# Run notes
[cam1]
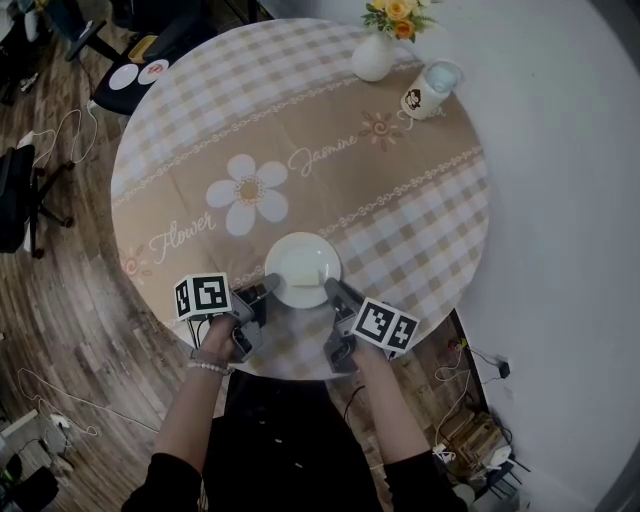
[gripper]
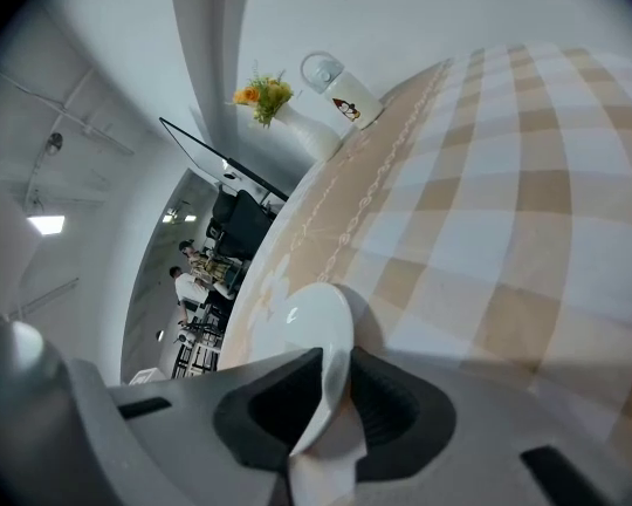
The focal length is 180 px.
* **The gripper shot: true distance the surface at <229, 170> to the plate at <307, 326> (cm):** 134
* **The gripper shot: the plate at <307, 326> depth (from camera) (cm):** 16
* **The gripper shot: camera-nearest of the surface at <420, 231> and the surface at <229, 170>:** surface at <420, 231>
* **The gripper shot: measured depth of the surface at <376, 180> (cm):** 19
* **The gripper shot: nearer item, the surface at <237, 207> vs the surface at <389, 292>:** surface at <389, 292>
